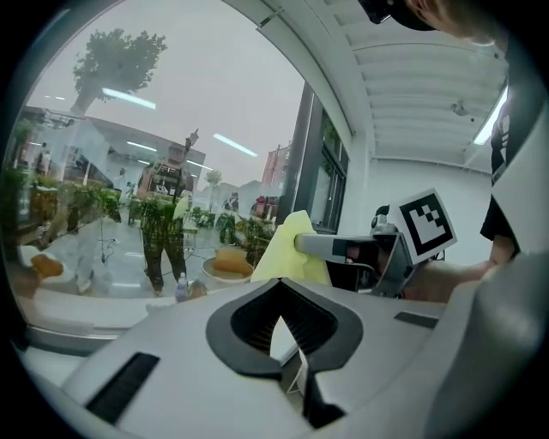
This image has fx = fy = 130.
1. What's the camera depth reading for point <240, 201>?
79.8 centimeters
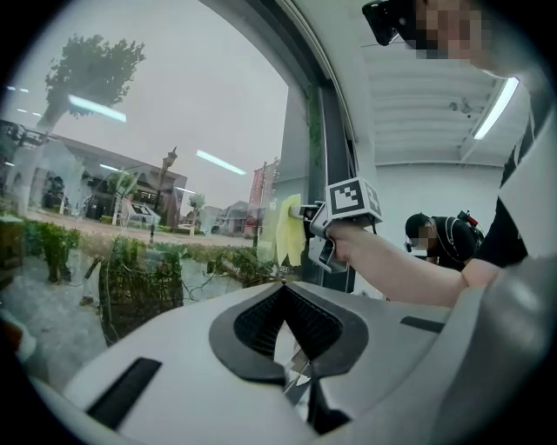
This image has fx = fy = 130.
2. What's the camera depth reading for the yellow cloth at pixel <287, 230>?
32.4 centimeters
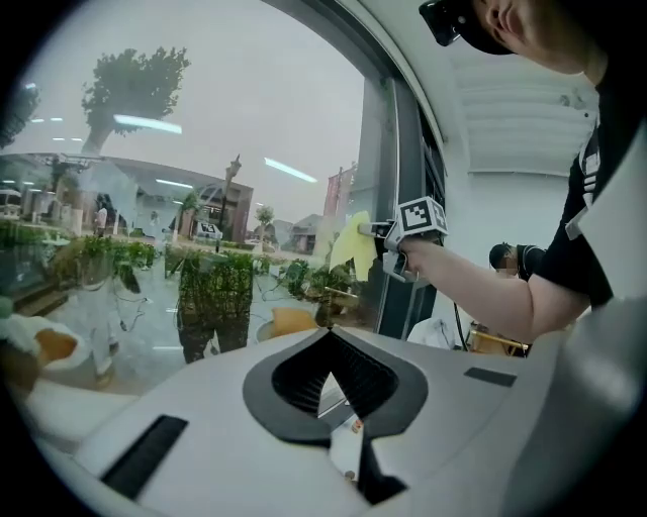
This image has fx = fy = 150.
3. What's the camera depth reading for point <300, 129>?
48.1 centimeters
